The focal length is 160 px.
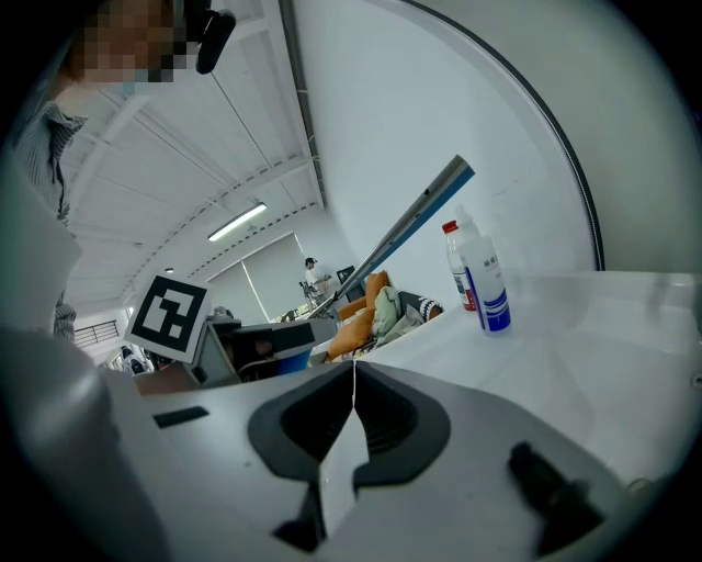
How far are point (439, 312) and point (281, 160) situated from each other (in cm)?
278.0

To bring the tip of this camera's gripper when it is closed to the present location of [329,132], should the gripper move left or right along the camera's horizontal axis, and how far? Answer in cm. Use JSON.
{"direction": "left", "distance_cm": 21.4}

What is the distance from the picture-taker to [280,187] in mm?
2635

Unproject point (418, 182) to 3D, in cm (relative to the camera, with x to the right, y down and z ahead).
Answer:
(23.7, -37.0, 54.3)

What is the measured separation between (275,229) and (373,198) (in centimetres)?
348.8

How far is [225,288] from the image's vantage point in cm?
377.6

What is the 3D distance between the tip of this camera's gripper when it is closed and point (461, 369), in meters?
0.226

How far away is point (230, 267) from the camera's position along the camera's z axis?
3753mm

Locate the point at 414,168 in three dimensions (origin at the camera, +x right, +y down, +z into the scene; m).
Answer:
(0.216, -0.414, 0.518)

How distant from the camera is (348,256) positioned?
155.75 inches

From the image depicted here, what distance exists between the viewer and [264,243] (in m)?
3.756

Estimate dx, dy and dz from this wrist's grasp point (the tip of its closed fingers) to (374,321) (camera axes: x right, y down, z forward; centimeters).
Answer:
(17.7, 28.6, 129.1)

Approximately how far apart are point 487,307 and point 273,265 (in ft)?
14.012

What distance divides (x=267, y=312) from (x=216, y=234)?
2.306m

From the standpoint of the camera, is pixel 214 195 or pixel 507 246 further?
pixel 214 195

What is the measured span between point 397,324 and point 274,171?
2650 mm

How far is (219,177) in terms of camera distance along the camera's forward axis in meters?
1.658

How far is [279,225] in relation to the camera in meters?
3.754

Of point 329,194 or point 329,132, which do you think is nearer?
point 329,132

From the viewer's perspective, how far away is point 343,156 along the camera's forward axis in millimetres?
1160

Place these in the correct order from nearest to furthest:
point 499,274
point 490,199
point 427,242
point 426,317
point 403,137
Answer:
1. point 499,274
2. point 490,199
3. point 403,137
4. point 427,242
5. point 426,317

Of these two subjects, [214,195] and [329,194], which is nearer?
[214,195]

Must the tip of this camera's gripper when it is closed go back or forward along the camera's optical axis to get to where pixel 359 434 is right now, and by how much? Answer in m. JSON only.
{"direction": "forward", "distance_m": 0.075}

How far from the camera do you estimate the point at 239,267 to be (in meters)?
3.775

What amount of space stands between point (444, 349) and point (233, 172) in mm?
2871

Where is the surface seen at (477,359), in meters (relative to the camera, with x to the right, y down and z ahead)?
(0.199, 0.126, 0.218)

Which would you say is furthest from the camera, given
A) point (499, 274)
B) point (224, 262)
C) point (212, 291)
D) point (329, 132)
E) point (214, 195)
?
point (224, 262)
